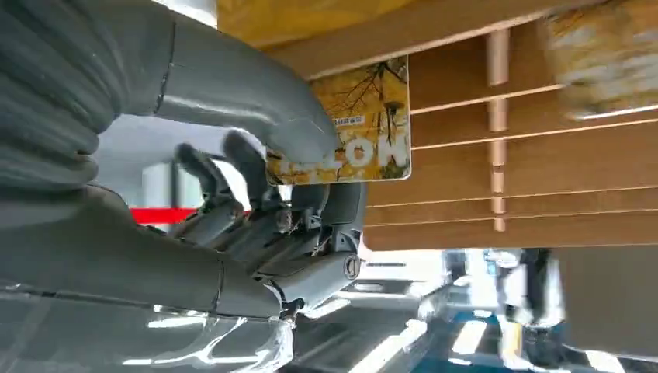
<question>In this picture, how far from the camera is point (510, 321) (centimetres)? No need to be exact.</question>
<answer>Close to 168 cm.</answer>
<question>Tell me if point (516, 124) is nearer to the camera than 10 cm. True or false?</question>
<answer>false</answer>
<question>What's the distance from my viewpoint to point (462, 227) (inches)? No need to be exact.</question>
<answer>Maybe 10 in.</answer>
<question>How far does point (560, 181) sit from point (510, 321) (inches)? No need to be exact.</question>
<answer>~72 in</answer>
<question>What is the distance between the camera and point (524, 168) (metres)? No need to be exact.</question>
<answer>Roughly 0.18 m.</answer>
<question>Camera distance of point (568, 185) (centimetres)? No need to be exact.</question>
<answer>It's roughly 17 cm from the lens.</answer>
